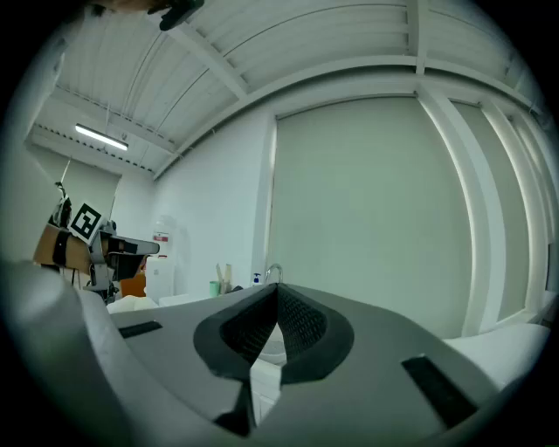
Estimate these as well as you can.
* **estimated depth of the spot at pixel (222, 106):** 137.1 cm
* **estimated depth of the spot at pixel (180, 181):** 188.4 cm
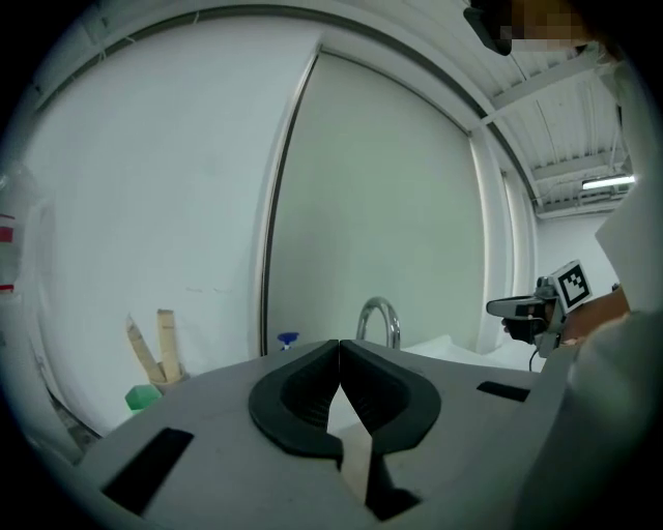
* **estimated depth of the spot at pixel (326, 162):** 54.7 cm
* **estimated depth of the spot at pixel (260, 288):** 46.3 cm
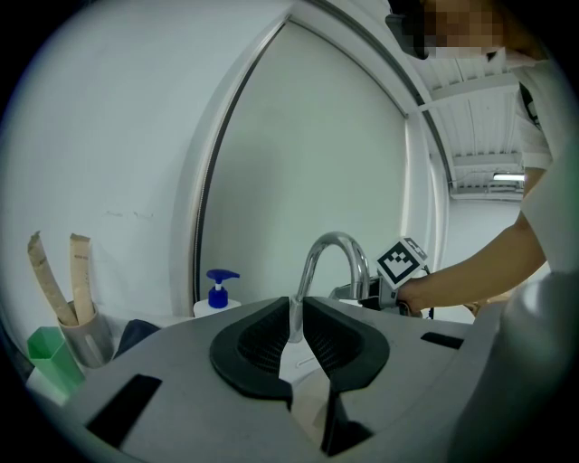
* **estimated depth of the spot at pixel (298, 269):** 49.5 cm
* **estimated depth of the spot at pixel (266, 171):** 41.5 cm
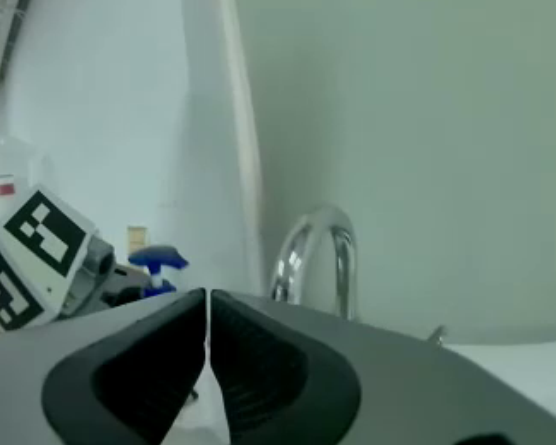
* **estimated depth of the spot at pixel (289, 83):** 47.1 cm
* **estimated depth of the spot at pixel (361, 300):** 50.5 cm
